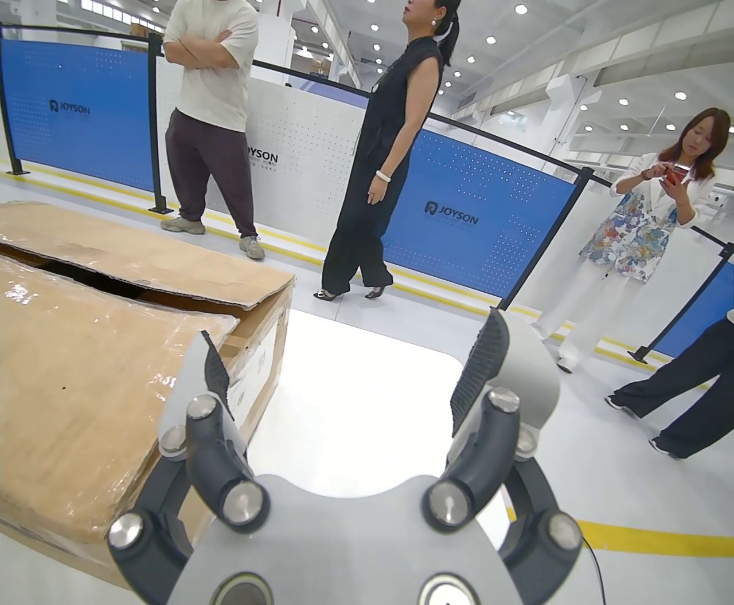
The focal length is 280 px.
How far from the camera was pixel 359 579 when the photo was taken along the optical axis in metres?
0.045

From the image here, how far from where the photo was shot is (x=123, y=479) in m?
0.109

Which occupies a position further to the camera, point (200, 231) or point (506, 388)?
point (200, 231)

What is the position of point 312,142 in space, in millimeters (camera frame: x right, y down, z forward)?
(-377, -1090, 1904)

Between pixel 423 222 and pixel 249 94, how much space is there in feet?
4.838

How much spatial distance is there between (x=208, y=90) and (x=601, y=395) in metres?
2.771

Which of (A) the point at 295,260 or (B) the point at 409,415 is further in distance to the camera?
(A) the point at 295,260

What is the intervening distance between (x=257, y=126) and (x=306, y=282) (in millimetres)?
1156

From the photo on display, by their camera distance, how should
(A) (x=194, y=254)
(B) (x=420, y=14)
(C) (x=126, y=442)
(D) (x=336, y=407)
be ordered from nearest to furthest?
(C) (x=126, y=442) < (A) (x=194, y=254) < (D) (x=336, y=407) < (B) (x=420, y=14)

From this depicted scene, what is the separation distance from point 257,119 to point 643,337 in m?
3.638

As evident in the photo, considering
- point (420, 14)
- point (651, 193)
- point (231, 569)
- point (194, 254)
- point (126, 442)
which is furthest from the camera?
point (651, 193)

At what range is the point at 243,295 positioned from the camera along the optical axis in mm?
203

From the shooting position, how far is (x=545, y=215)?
196.2 centimetres

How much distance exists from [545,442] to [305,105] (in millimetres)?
2352

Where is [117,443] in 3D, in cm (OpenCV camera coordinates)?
(-11.4, 6.6, 12.0)

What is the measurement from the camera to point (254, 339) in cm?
20.7

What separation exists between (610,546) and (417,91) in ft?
5.925

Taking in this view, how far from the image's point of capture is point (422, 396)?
0.429 metres

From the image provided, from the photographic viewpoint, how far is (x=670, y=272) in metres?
2.074

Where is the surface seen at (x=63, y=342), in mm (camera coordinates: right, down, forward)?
(-171, 24, 145)

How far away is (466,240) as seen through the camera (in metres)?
2.101

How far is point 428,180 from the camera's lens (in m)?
1.921

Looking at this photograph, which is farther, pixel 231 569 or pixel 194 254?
pixel 194 254
